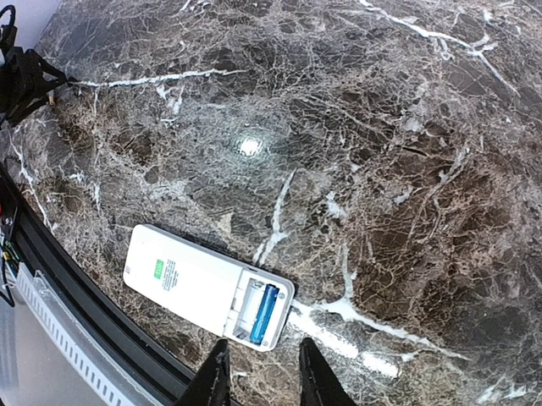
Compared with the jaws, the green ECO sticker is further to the left in the image.
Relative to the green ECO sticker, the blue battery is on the right in the image.
